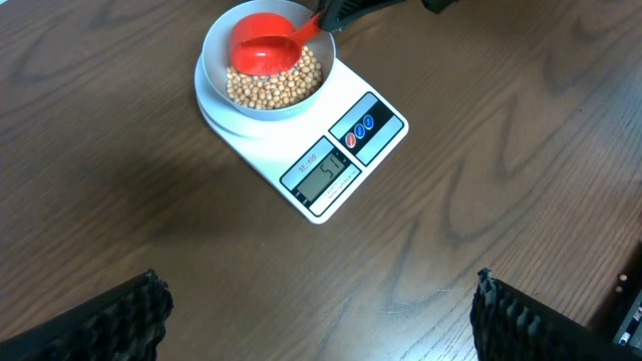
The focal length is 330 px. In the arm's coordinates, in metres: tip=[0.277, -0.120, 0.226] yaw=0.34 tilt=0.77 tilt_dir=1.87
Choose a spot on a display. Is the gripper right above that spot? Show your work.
Display: pixel (326, 171)
Where the gripper would land: (312, 289)
Offset right in the picture ≈ 0.012 m
Offset up in the picture ≈ 0.115 m
Picture right, in the arm's axes = (cos(yaw), sin(yaw)) = (cos(0.34), sin(0.34)) = (0.943, 0.333)
Picture up, in the arm's axes = (-sin(yaw), cos(yaw)) = (-0.333, 0.943)
Move = offset right × picture right + offset up × picture up = 0.012 × (0.943, 0.333) + 0.115 × (-0.333, 0.943) = (-0.027, 0.112) m
Goal = tip + move = (0.277, -0.120) + (-0.027, 0.112) = (0.250, -0.008) m
Length of the move = √((-0.027)² + 0.112²) = 0.115 m
Lined up (within 0.02 m)? 0.115 ≥ 0.02, so no
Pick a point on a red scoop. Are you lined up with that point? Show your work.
Red scoop: pixel (266, 43)
Where the gripper would land: (312, 289)
Offset right in the picture ≈ -0.046 m
Offset up in the picture ≈ 0.205 m
Picture right, in the arm's axes = (cos(yaw), sin(yaw)) = (cos(0.34), sin(0.34)) = (0.943, 0.333)
Picture up, in the arm's axes = (-sin(yaw), cos(yaw)) = (-0.333, 0.943)
Move = offset right × picture right + offset up × picture up = -0.046 × (0.943, 0.333) + 0.205 × (-0.333, 0.943) = (-0.112, 0.178) m
Goal = tip + move = (0.277, -0.120) + (-0.112, 0.178) = (0.165, 0.058) m
Length of the move = √((-0.112)² + 0.178²) = 0.210 m
Lined up (within 0.02 m)? 0.210 ≥ 0.02, so no
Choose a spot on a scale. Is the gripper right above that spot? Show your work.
Scale: pixel (315, 151)
Where the gripper would land: (312, 289)
Offset right in the picture ≈ 0.000 m
Offset up in the picture ≈ 0.135 m
Picture right, in the arm's axes = (cos(yaw), sin(yaw)) = (cos(0.34), sin(0.34)) = (0.943, 0.333)
Picture up, in the arm's axes = (-sin(yaw), cos(yaw)) = (-0.333, 0.943)
Move = offset right × picture right + offset up × picture up = 0.000 × (0.943, 0.333) + 0.135 × (-0.333, 0.943) = (-0.045, 0.127) m
Goal = tip + move = (0.277, -0.120) + (-0.045, 0.127) = (0.232, 0.007) m
Length of the move = √((-0.045)² + 0.127²) = 0.135 m
Lined up (within 0.02 m)? 0.135 ≥ 0.02, so no
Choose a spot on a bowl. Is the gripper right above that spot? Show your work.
Bowl: pixel (219, 34)
Where the gripper would land: (312, 289)
Offset right in the picture ≈ -0.094 m
Offset up in the picture ≈ 0.228 m
Picture right, in the arm's axes = (cos(yaw), sin(yaw)) = (cos(0.34), sin(0.34)) = (0.943, 0.333)
Picture up, in the arm's axes = (-sin(yaw), cos(yaw)) = (-0.333, 0.943)
Move = offset right × picture right + offset up × picture up = -0.094 × (0.943, 0.333) + 0.228 × (-0.333, 0.943) = (-0.165, 0.184) m
Goal = tip + move = (0.277, -0.120) + (-0.165, 0.184) = (0.112, 0.064) m
Length of the move = √((-0.165)² + 0.184²) = 0.247 m
Lined up (within 0.02 m)? 0.247 ≥ 0.02, so no
